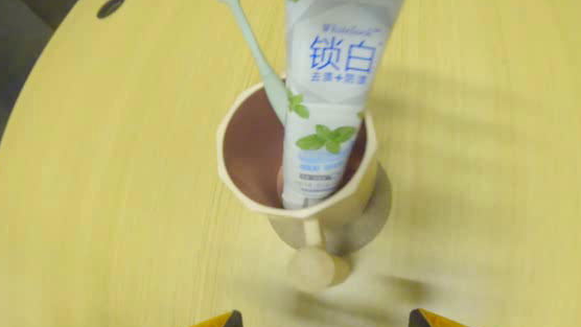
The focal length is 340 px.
### Distance from pixel <246, 235> to pixel <109, 116>?
(A) 12.1 cm
(B) 25.5 cm
B

### How far from the camera would you say pixel <246, 235> is?
(A) 13.9 cm
(B) 3.0 cm
(C) 29.8 cm
(D) 6.5 cm
C

### What's the range from the camera to pixel <78, 278>?
(A) 45.4 cm
(B) 32.4 cm
(C) 63.7 cm
(D) 89.4 cm
B

### farther from camera: pixel <109, 116> or pixel <111, 30>?
(A) pixel <109, 116>
(B) pixel <111, 30>
B

### How far away from the viewer does pixel <232, 307> sit?
(A) 27.9 cm
(B) 41.5 cm
A

